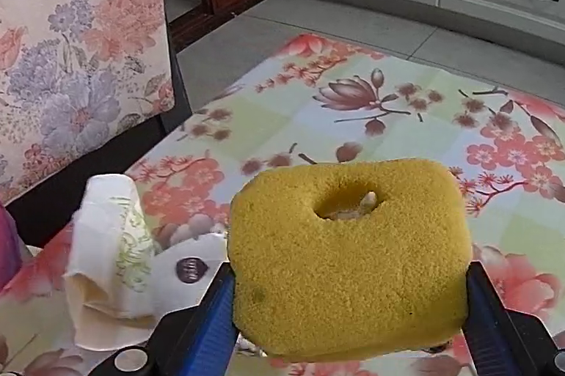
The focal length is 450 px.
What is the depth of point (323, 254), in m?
0.114
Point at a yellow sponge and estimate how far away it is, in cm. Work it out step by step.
Location: (321, 288)
Opposite edges: (232, 267), (470, 254)
Span in the image = √((470 − 232)² + (267 − 254)²) = 238 px
Actual span ≈ 6.1 cm
Distance = focal length × actual span / span in the image = 450 × 6.1 / 238 = 11.5 cm
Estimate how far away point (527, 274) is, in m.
0.234
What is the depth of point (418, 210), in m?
0.120
